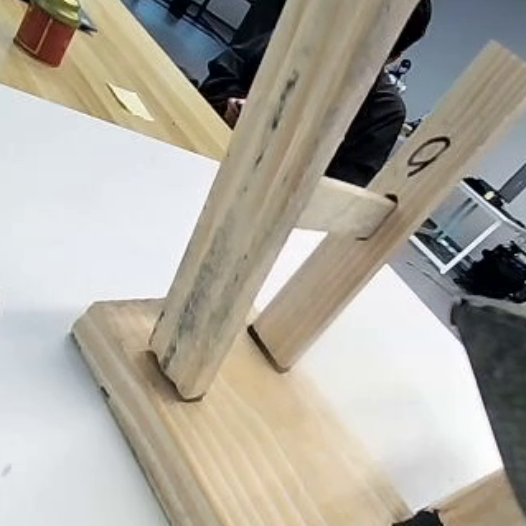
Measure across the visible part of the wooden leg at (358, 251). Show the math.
Real size ≈ 20.7 cm
Edge pixels: (270, 356), (520, 62)
Size in the image = √((520 − 270)² + (356 − 62)²) = 386 px
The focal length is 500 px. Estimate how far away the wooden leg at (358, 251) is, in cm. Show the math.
Distance = focal length × real size / size in the image = 500 × 20.7 / 386 = 26.8 cm
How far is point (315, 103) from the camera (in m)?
0.174
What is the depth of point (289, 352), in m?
0.313
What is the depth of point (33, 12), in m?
0.524
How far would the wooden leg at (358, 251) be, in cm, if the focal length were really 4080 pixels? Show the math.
Distance = focal length × real size / size in the image = 4080 × 20.7 / 386 = 218.8 cm
